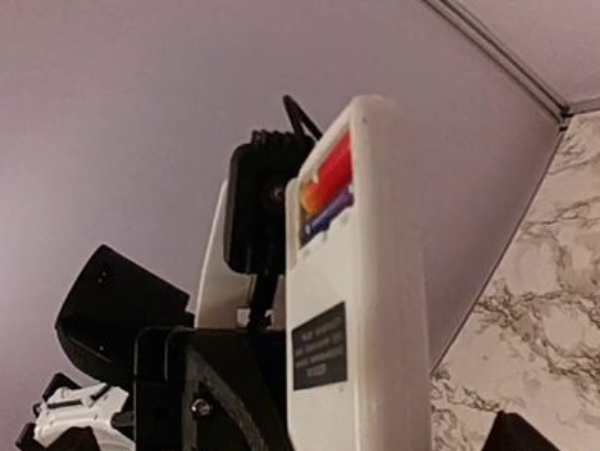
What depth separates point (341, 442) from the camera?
10.4cm

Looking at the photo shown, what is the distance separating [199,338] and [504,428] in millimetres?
117

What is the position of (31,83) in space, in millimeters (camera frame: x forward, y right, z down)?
(672, -388, -201)

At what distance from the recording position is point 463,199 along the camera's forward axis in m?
0.84

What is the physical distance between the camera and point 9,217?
26.66 inches

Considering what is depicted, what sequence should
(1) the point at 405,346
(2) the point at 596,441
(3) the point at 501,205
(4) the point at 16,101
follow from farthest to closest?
(3) the point at 501,205 > (4) the point at 16,101 > (2) the point at 596,441 > (1) the point at 405,346

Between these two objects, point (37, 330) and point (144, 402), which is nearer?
point (144, 402)

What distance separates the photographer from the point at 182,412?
0.656 ft

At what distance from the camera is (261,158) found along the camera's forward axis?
18.9 cm

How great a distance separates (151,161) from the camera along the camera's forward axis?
72.2 cm

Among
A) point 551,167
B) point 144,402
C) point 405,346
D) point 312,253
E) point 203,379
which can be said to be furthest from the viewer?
point 551,167

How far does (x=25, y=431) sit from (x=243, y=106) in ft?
1.71

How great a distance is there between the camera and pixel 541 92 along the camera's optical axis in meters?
0.85

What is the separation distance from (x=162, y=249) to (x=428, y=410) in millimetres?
670

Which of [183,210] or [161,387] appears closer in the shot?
[161,387]

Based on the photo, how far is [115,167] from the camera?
0.71m

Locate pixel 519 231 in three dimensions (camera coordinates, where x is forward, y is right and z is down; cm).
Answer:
(76.5, 33.8, 1.3)

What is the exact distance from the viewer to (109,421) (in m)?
0.36

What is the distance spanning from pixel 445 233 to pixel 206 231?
0.38 metres

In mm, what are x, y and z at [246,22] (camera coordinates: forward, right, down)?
(743, -79, -302)

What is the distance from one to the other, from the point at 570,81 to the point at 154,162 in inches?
26.99

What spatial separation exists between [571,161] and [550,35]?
19.7 centimetres

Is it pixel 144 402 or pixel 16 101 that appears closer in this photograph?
pixel 144 402
